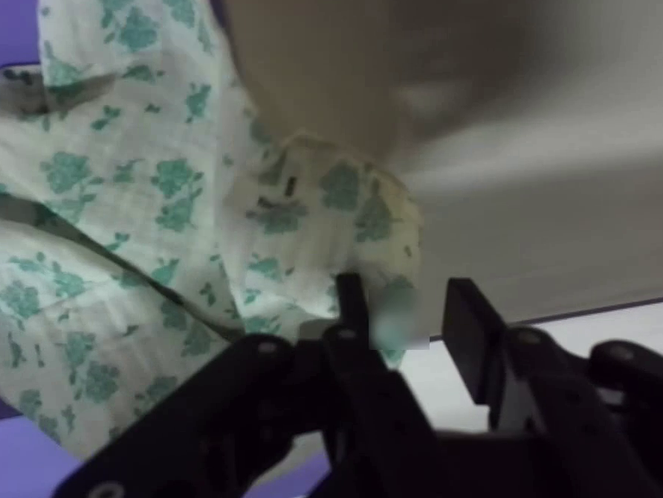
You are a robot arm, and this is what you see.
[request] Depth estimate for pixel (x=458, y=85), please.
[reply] 223 millimetres
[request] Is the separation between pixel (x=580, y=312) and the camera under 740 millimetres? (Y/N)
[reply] Y
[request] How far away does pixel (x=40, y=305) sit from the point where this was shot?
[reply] 194 millimetres
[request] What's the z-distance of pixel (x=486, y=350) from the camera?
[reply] 137 millimetres
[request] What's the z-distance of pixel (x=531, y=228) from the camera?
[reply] 265 millimetres
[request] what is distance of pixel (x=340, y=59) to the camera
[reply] 208 millimetres
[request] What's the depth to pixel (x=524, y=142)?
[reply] 242 millimetres
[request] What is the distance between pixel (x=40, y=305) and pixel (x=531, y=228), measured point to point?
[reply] 216 millimetres
